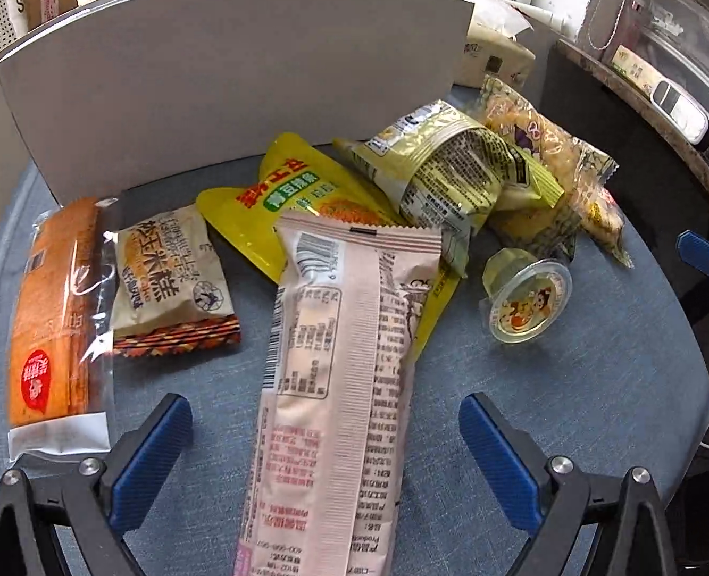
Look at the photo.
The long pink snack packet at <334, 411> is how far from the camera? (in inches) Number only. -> 3.5
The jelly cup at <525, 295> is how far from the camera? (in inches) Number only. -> 5.1
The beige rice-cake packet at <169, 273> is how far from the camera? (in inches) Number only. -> 4.7
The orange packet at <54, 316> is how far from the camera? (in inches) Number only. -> 3.9
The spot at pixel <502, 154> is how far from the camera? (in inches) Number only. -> 5.5
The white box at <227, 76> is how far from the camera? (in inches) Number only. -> 5.5
